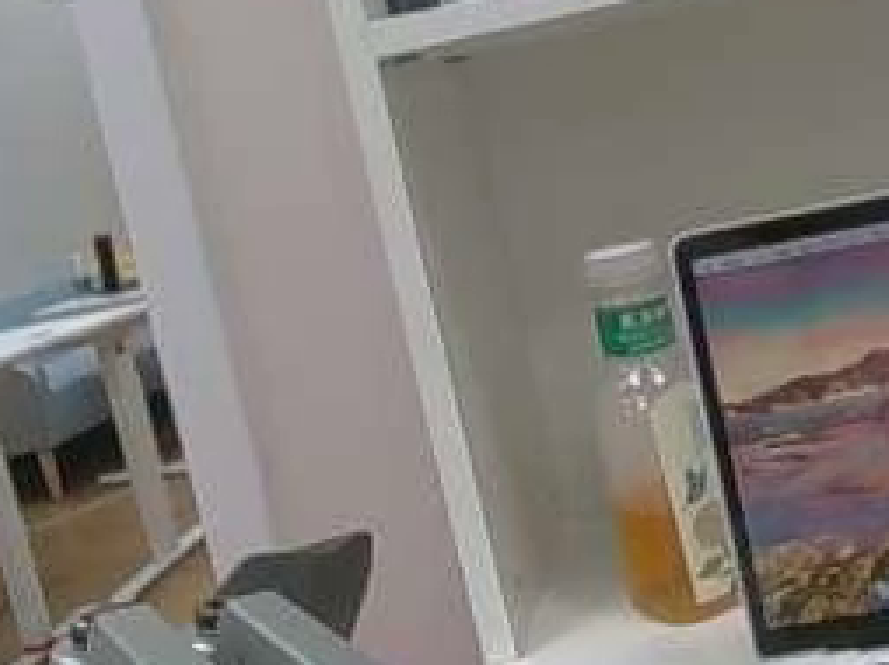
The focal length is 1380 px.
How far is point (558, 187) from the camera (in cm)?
91.9
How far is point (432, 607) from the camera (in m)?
0.970
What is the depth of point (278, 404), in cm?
96.2
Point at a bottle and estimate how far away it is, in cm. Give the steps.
Location: (673, 544)
Edge pixels: (614, 245), (689, 620)
Size in pixels = √((689 − 614)² + (620 − 245)²) = 382 px
Physical size ≈ 19.9 cm
Distance from the camera = focal length × physical size ÷ size in pixels = 1380 × 19.9 ÷ 382 = 71.9 cm
